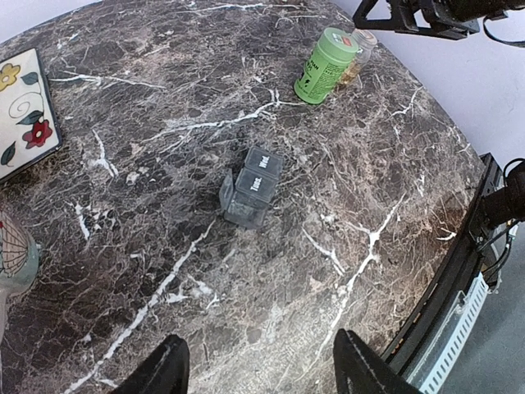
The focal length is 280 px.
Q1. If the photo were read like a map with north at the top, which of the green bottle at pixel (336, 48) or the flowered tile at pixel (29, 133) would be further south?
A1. the flowered tile

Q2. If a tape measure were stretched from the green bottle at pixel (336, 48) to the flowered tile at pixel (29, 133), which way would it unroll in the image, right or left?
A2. left

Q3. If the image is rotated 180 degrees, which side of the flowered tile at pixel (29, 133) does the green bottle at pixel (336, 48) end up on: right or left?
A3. left

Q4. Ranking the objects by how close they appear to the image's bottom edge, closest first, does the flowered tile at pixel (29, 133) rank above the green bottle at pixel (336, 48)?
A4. yes

